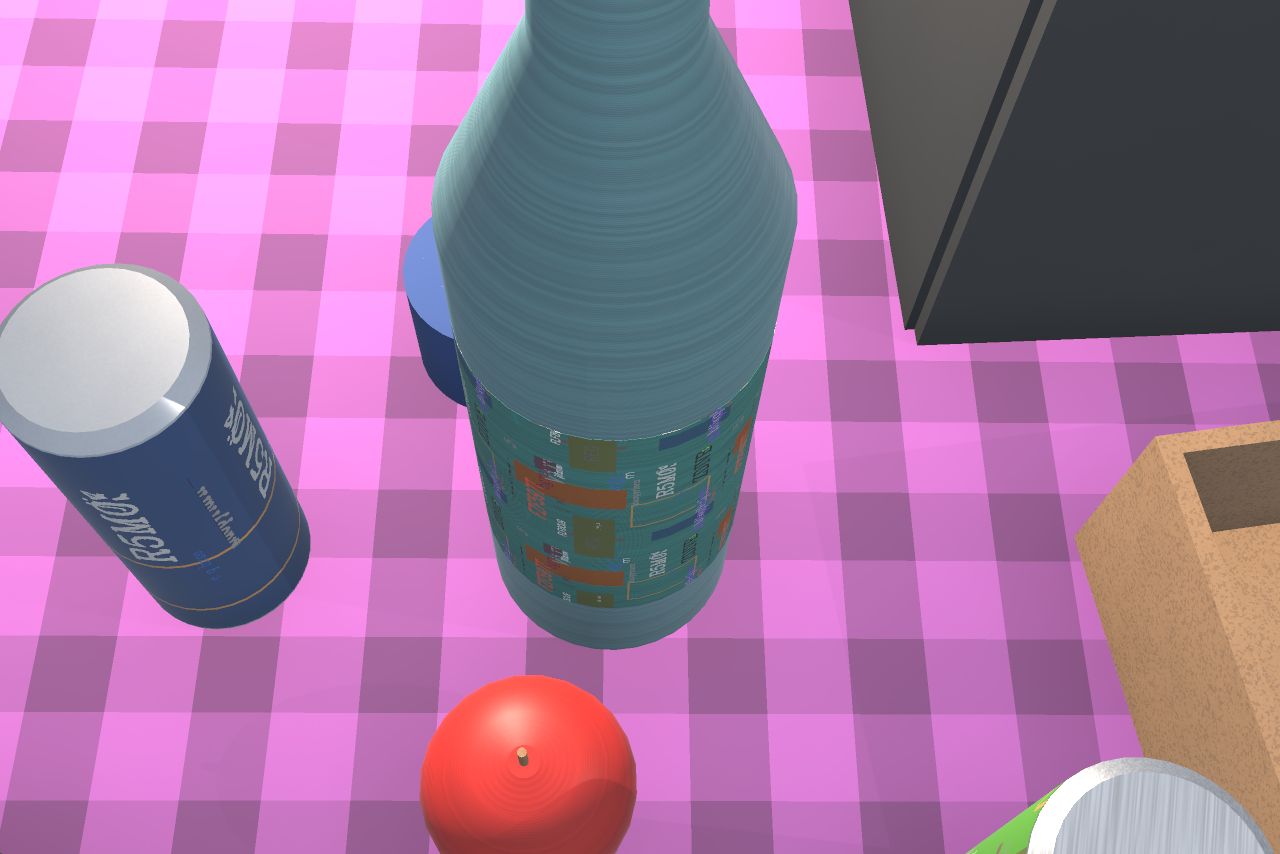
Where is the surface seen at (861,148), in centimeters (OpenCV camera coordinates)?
(8.5, -10.7, 52.5)

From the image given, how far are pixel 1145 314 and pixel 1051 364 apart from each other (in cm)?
3.6

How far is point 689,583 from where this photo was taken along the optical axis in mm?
402

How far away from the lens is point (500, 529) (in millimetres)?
387

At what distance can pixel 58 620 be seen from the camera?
433 mm

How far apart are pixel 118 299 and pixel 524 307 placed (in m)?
0.124

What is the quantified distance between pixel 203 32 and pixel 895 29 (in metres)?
0.271

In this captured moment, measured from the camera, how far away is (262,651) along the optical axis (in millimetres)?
430

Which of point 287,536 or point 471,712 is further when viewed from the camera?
point 287,536

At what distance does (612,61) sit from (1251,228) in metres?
0.286

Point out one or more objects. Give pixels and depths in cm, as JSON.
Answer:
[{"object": "can", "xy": [153, 441], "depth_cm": 32.1}]

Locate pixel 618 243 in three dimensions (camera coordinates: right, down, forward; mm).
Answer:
(-4, -34, 250)

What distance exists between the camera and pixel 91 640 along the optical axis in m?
0.430

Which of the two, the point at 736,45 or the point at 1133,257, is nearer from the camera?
the point at 1133,257

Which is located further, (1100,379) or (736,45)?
(736,45)

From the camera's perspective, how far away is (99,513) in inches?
13.74

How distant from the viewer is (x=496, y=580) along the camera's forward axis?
44.2 centimetres

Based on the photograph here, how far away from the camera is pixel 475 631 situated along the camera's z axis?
0.435 metres
